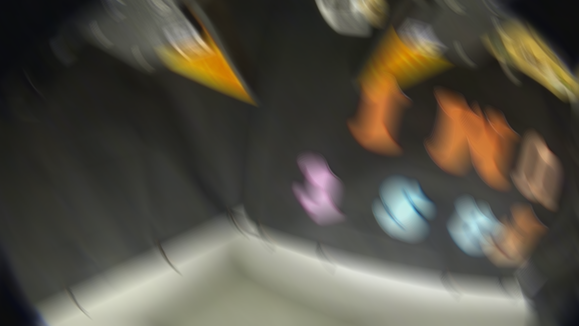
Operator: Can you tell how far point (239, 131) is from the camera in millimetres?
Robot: roughly 1007 mm
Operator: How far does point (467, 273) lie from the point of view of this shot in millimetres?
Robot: roughly 643 mm
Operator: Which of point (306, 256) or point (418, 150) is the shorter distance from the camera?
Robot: point (418, 150)
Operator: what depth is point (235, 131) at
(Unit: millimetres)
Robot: roughly 985 mm
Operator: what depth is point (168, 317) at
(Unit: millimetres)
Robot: roughly 1058 mm
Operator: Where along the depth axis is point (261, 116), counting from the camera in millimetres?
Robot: roughly 1009 mm
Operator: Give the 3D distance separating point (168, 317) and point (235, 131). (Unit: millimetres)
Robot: roughly 1830 mm
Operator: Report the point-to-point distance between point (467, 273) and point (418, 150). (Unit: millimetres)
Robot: roughly 852 mm
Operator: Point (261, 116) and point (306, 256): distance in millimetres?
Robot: roughly 1431 mm
